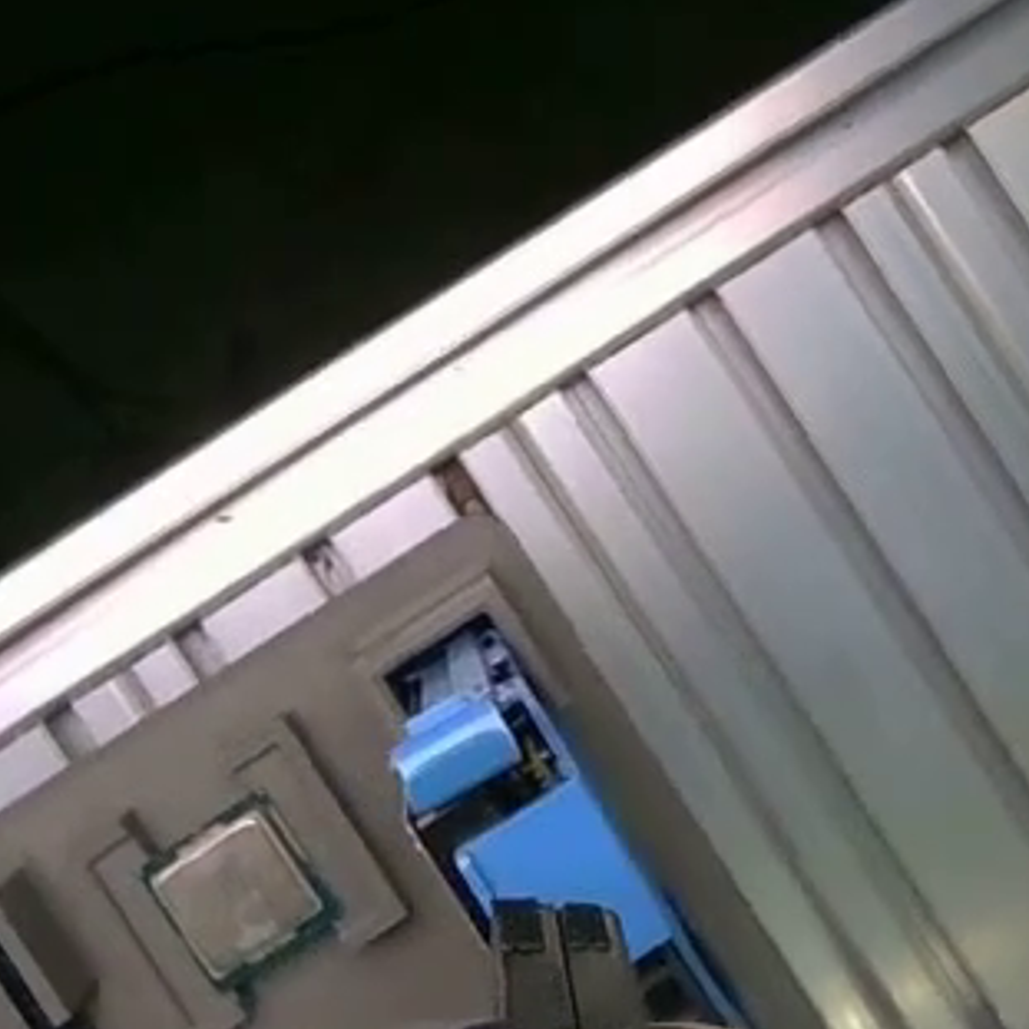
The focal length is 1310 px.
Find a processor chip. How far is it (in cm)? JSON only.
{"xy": [229, 885], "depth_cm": 31.8}
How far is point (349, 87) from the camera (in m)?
1.17
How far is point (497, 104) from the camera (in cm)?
117.8
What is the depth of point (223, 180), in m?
1.17
